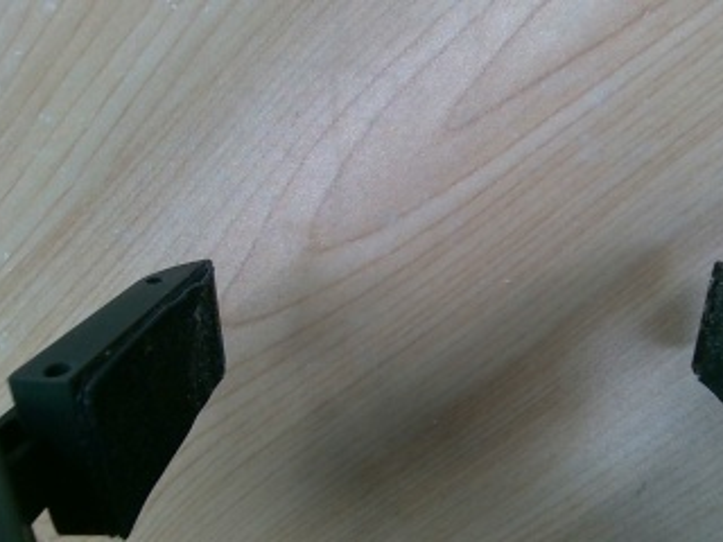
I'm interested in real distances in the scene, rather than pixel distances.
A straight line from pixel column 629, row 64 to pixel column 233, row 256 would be 9 cm long.
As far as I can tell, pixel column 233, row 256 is 12 cm from the camera.
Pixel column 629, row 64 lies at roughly 9 cm from the camera.
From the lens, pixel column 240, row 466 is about 12 cm away.
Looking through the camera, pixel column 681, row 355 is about 9 cm away.
